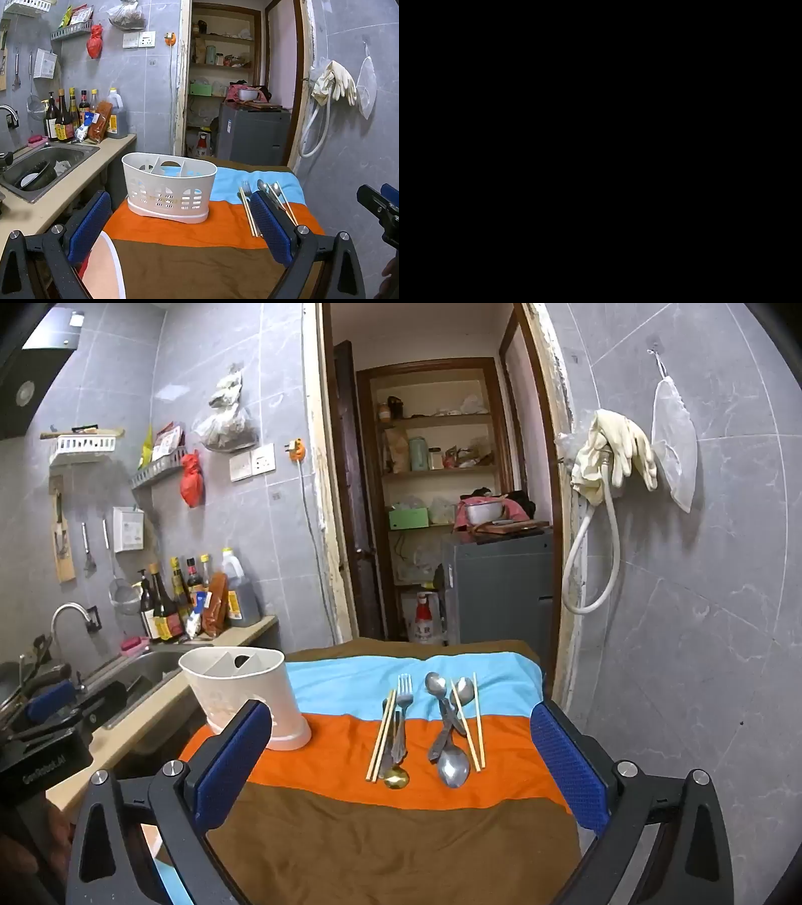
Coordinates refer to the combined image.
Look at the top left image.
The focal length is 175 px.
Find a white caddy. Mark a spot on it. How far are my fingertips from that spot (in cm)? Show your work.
Where the fingertips would meet: pixel (178, 188), depth ≈ 13.1 cm
White caddy: pixel (169, 187), depth ≈ 31.2 cm
Forward = object depth - fingertip depth = 31.2 - 13.1 = 18.1 cm
Right of the fingertips ≈ -1.7 cm
Down from the fingertips ≈ 4.7 cm
Distance = √(forward² + right² + down²) = √(18.1² + (-1.7)² + 4.7²) = 18.8 cm
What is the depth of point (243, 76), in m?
1.962
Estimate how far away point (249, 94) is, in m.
1.407
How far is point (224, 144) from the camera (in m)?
1.435
